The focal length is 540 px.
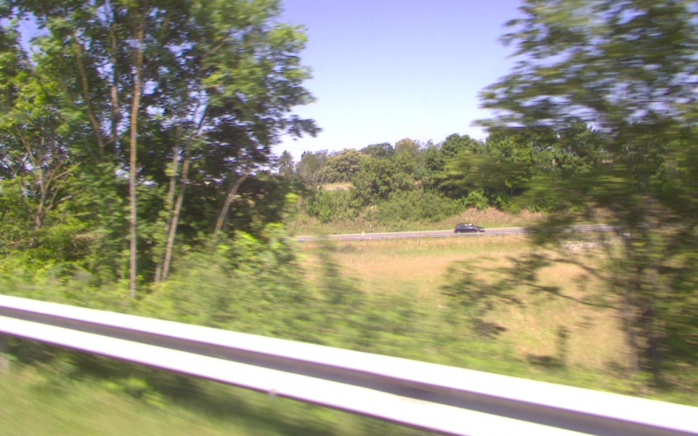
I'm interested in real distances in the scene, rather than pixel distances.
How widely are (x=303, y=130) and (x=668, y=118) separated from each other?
31.2 ft

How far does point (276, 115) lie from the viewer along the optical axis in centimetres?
1587

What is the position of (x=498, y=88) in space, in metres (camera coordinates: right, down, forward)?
(2.50, -2.08, 8.95)

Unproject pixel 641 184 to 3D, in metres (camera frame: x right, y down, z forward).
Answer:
(4.59, -0.52, 8.43)

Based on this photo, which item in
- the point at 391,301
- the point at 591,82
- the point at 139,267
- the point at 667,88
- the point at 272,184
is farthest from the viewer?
the point at 391,301

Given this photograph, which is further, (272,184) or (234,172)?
(272,184)

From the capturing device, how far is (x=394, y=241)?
7238cm

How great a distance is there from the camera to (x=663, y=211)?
33.2ft

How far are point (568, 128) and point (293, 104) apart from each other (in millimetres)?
7823

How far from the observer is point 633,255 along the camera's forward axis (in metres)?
8.77

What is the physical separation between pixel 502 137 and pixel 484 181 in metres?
0.88

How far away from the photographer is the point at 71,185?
2100 centimetres

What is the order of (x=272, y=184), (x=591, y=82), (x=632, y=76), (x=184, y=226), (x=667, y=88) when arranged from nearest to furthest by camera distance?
(x=591, y=82) → (x=632, y=76) → (x=667, y=88) → (x=184, y=226) → (x=272, y=184)

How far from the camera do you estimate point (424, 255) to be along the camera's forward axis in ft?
197

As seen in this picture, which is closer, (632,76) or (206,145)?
(632,76)

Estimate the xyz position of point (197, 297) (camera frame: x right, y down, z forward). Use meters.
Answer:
(-2.37, 1.19, 8.54)

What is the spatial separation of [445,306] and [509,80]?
27.4m

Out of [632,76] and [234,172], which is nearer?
[632,76]

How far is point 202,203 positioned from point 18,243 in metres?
7.24

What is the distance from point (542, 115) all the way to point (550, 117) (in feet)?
1.79

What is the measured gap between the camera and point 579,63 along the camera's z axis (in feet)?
28.6

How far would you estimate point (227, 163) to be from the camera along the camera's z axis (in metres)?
14.8

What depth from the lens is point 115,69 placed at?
14.4 metres
